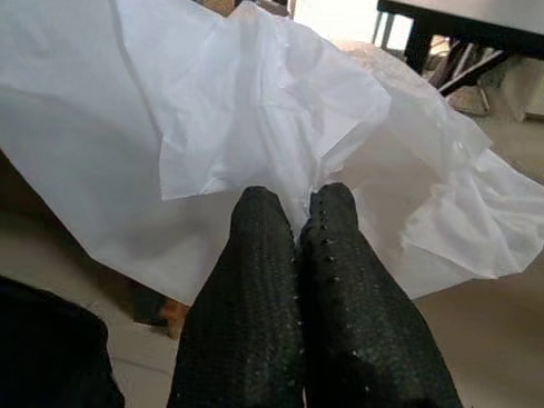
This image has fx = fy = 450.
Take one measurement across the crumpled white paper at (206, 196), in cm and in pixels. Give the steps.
Physical size: about 8.7 cm
Edge pixels: (172, 297), (270, 13)
Size in the image = sqrt((270 - 172)^2 + (297 - 13)^2) = 300 px
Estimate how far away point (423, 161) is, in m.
0.124
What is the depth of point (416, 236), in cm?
12.1
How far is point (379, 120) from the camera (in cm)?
11.4
